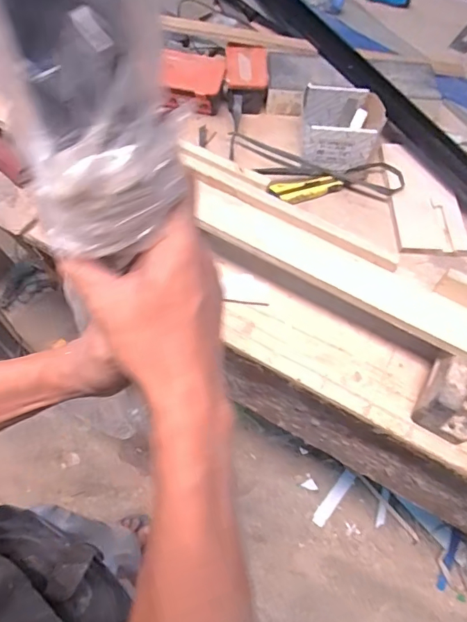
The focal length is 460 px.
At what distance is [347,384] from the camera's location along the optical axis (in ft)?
2.115

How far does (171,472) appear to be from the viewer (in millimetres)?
253

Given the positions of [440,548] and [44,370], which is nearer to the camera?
[44,370]

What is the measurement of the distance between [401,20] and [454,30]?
0.126 metres

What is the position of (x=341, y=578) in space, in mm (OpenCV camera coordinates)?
(288, 714, 1215)

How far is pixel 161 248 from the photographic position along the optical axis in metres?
0.257

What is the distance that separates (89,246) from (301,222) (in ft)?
1.443

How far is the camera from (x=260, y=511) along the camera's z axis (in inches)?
51.20

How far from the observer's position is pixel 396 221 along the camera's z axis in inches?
30.52

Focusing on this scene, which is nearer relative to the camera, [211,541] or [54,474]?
[211,541]

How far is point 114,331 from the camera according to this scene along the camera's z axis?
26.7 centimetres

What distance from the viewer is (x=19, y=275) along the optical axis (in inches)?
61.62

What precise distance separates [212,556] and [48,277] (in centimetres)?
148.3

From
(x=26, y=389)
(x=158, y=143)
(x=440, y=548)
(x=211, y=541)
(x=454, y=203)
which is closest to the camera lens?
(x=158, y=143)

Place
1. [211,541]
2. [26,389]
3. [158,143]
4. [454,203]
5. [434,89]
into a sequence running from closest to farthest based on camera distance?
[158,143], [211,541], [26,389], [454,203], [434,89]

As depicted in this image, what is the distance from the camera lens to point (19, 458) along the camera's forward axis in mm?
1310

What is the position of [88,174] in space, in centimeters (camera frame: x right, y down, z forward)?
(-6.8, -6.4, 21.4)

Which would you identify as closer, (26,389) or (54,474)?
(26,389)

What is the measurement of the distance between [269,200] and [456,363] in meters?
0.333

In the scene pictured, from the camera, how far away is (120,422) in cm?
101.7

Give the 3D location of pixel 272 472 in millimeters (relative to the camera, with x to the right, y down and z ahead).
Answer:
(116, 477, 1344)

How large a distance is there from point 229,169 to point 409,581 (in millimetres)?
1181

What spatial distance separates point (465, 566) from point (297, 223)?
1129mm
